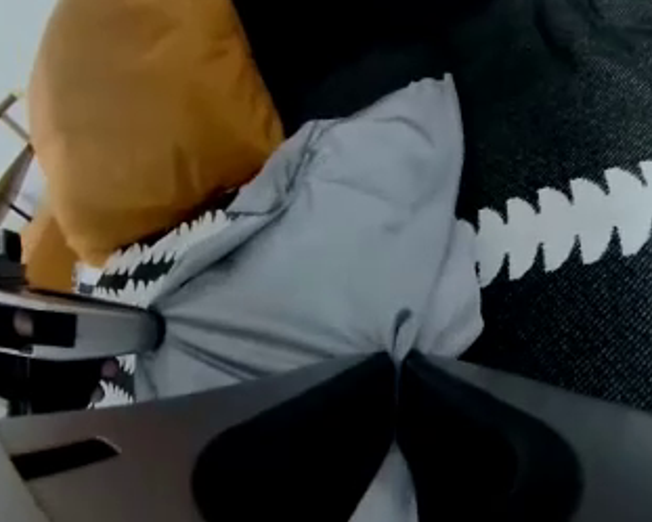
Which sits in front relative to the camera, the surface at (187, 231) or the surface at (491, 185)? Pretty sure it's the surface at (491, 185).
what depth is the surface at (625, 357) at 92 mm or so.
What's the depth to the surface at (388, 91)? Approximately 265 mm.
